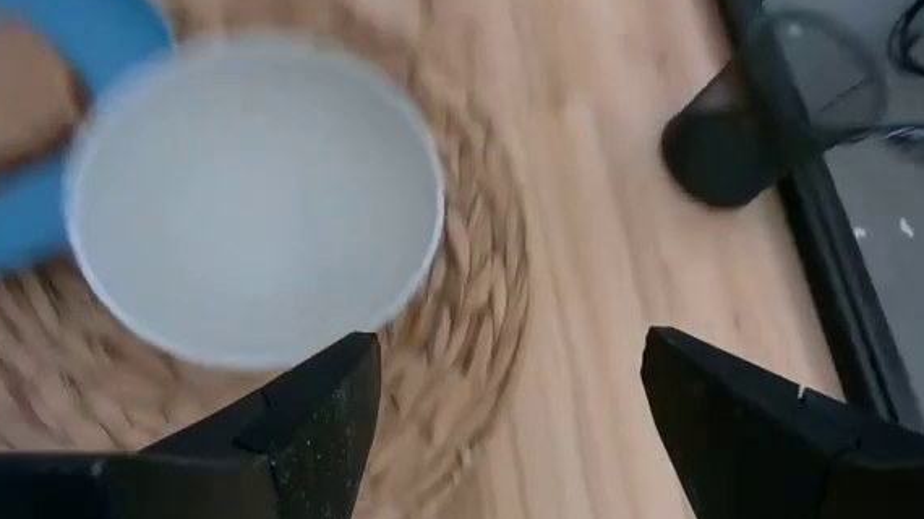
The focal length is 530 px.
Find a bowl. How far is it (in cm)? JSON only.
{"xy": [255, 200], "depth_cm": 25.7}
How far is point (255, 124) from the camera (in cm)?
25.8
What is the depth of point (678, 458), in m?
0.093
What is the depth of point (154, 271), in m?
0.214
